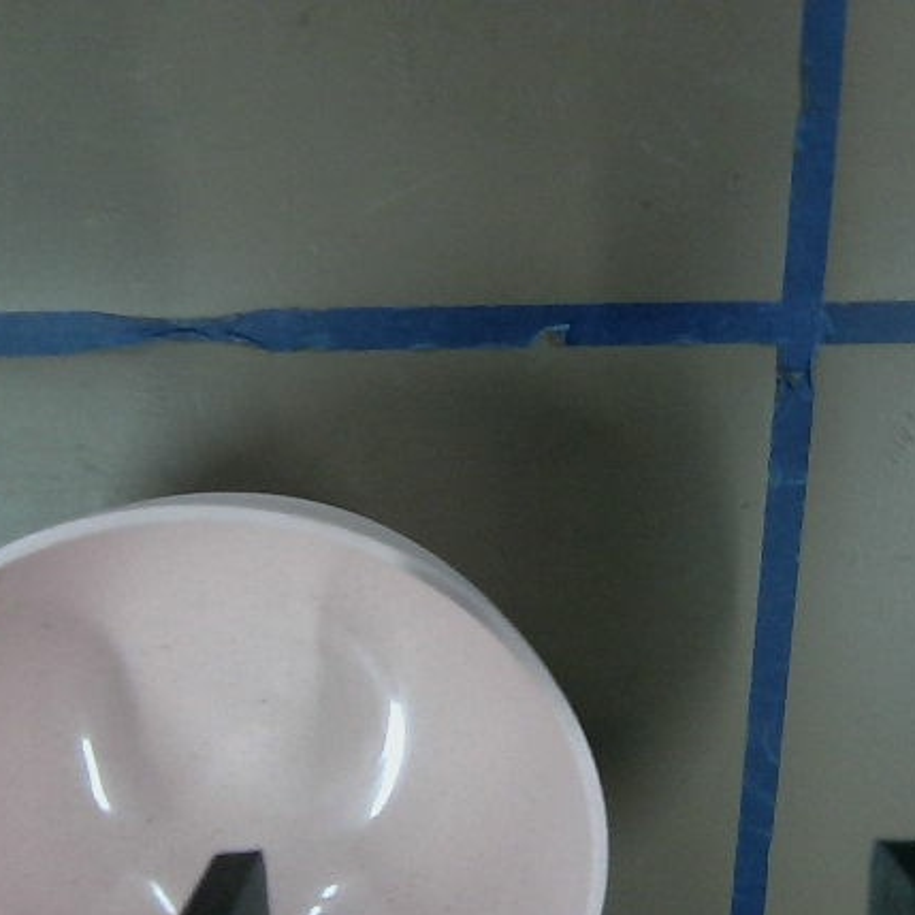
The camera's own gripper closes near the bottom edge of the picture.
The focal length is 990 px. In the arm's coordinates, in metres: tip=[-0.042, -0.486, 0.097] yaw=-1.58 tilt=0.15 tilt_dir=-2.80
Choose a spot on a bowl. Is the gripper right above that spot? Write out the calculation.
Bowl: pixel (154, 687)
Spot straight below the gripper: (517, 656)
Offset right in the image: about -0.092 m
Offset up in the image: about -0.005 m
Image right, in the arm's axes = (cos(yaw), sin(yaw)) = (cos(-1.58), sin(-1.58)) = (-0.009, -1.000)
Image up, in the arm's axes = (-sin(yaw), cos(yaw)) = (1.000, -0.009)
Move = offset right * image right + offset up * image up = -0.092 * (-0.009, -1.000) + (-0.005) * (1.000, -0.009) = (-0.004, 0.092) m
Goal = tip + move = (-0.042, -0.486) + (-0.004, 0.092) = (-0.046, -0.394) m
Length of the move = sqrt((-0.004)^2 + 0.092^2) = 0.092 m
Lined up (within 0.02 m)? 0.092 >= 0.02, so no
